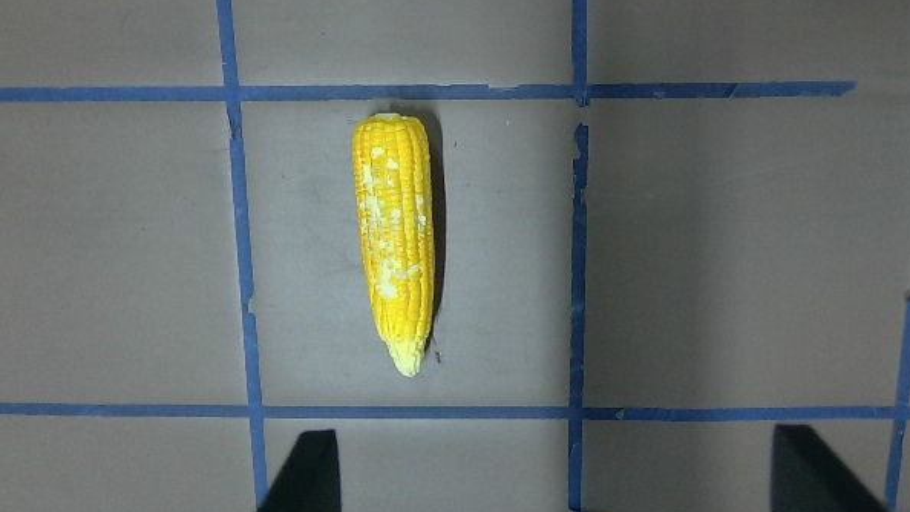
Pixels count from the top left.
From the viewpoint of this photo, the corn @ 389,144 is 45.1 cm away.
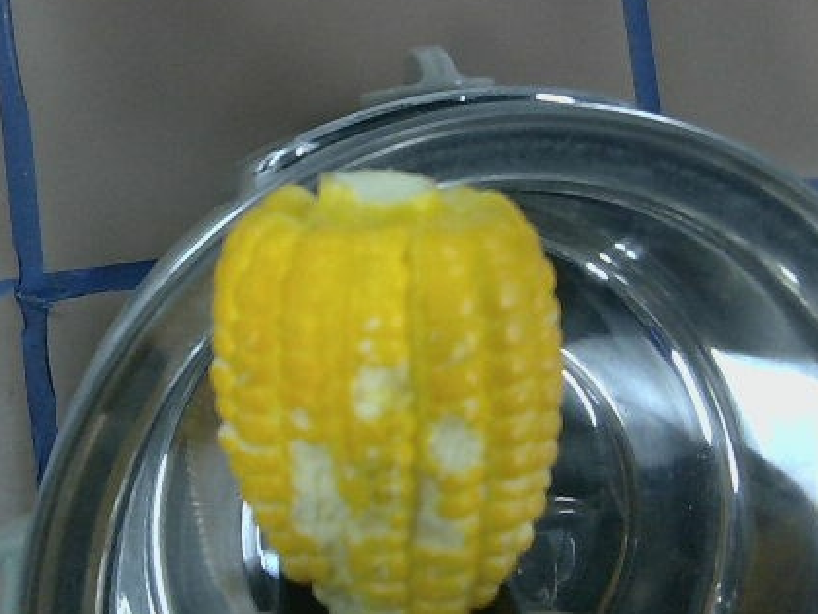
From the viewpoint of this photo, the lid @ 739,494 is 27.2 cm away.
